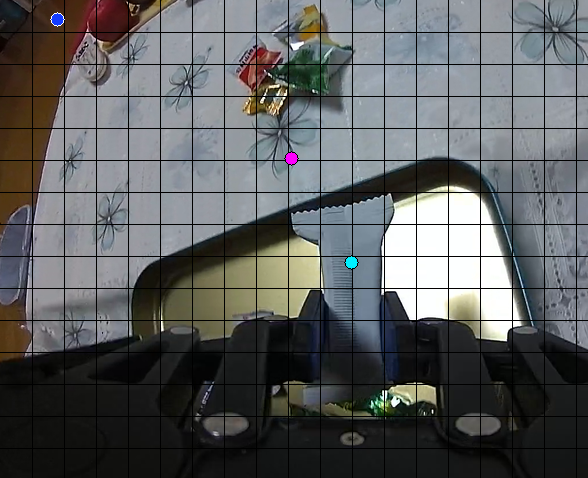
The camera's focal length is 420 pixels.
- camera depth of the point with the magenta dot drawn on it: 36 centimetres.
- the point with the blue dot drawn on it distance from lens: 195 centimetres.
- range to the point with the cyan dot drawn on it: 14 centimetres.
